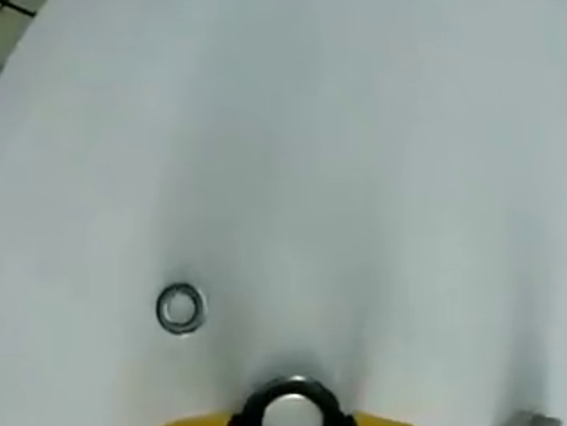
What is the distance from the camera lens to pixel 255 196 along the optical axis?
0.144 metres

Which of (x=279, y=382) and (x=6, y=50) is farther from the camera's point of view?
(x=6, y=50)

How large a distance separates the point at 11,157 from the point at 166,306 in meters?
0.117

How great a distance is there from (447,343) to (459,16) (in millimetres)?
185

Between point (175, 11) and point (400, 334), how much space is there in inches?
7.80

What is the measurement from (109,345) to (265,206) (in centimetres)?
7.9

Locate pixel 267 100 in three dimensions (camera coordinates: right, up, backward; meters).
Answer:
(-0.007, 0.050, -0.161)

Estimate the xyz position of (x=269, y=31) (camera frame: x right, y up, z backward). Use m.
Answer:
(-0.007, 0.094, -0.178)

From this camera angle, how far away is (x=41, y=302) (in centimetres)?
12.8

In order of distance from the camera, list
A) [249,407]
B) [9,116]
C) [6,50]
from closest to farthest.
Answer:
[249,407] < [9,116] < [6,50]

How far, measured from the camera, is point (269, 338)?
0.125 m

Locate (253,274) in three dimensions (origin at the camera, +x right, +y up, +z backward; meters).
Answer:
(-0.011, -0.022, -0.133)

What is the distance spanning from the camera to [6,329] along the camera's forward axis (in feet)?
0.406

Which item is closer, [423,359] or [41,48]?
[423,359]

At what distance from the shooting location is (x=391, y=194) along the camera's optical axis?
0.474 ft

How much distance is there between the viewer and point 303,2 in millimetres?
187

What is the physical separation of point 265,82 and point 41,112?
4.59 inches

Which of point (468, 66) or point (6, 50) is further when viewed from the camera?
point (6, 50)

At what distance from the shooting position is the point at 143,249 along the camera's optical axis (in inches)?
5.37

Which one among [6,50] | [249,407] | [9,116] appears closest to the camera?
[249,407]

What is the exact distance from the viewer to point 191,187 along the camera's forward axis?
5.73 inches

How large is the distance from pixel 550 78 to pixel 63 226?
0.268 metres

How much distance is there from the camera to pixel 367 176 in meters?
0.147
